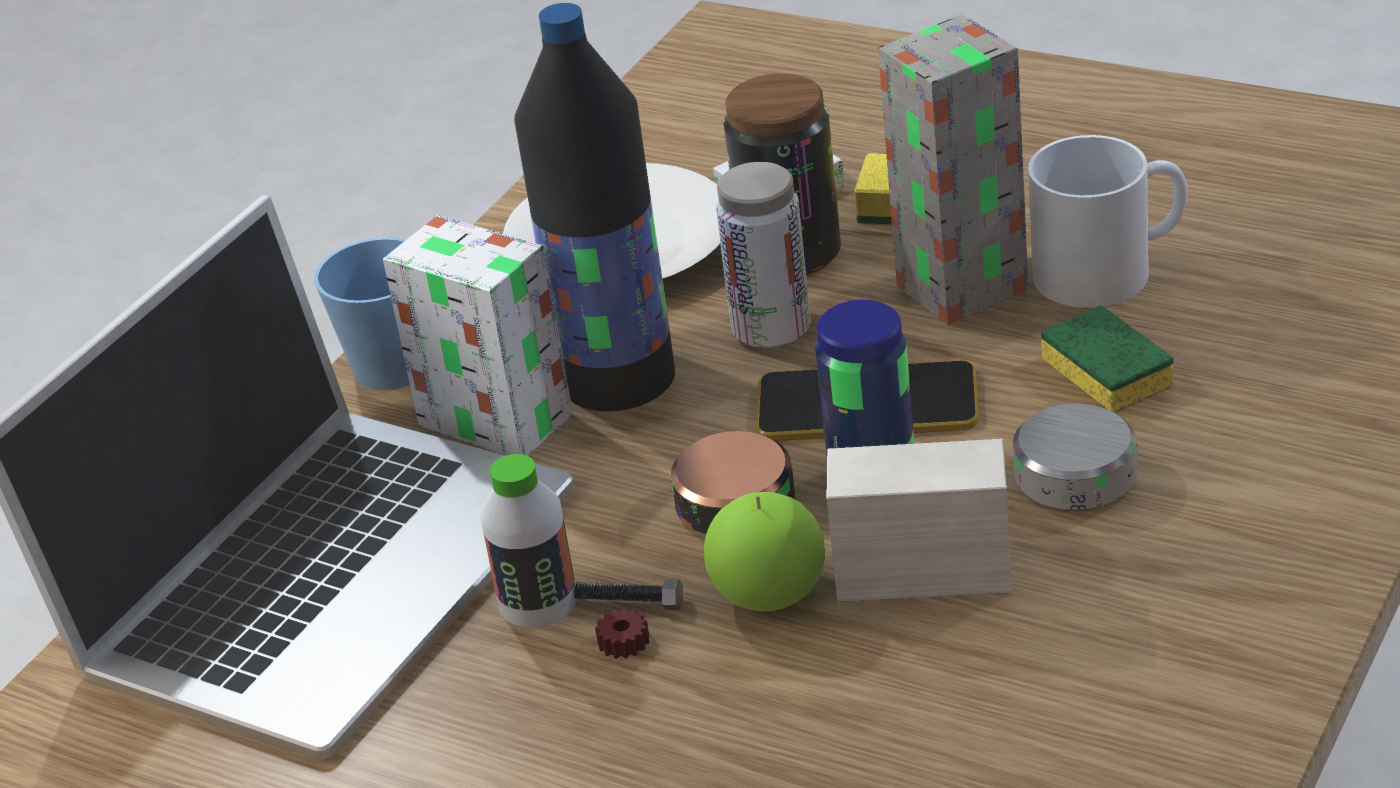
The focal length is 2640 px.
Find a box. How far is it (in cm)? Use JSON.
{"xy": [955, 167], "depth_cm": 193.3}
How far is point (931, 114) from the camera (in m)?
1.900
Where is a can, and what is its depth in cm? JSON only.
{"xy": [727, 474], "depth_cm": 183.1}
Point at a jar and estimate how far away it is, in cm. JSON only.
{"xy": [863, 376], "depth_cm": 176.7}
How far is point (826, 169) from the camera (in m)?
2.041
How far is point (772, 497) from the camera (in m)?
1.745
